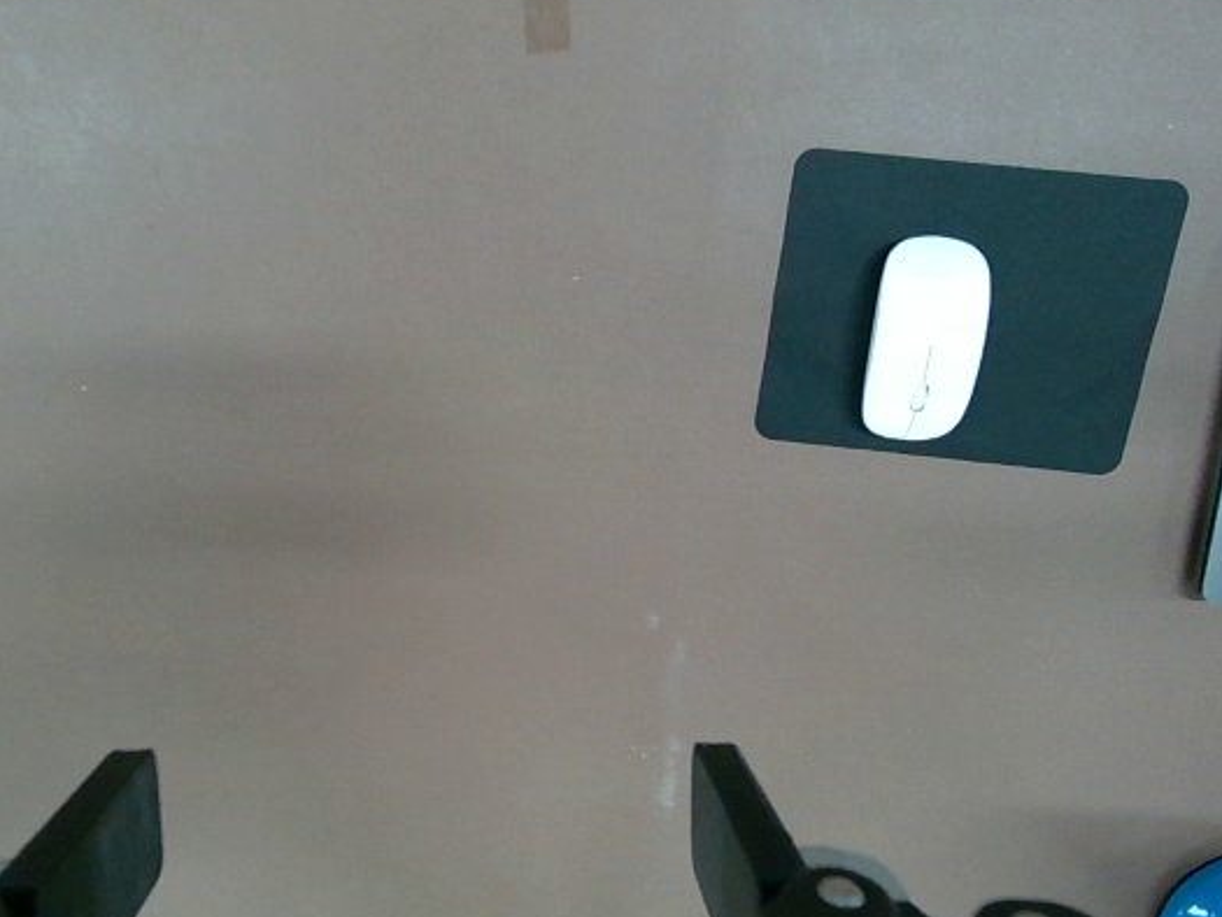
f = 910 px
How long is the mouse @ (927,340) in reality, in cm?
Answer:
11.0
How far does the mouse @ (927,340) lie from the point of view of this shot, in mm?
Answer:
479
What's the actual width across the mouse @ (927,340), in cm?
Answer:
6.0
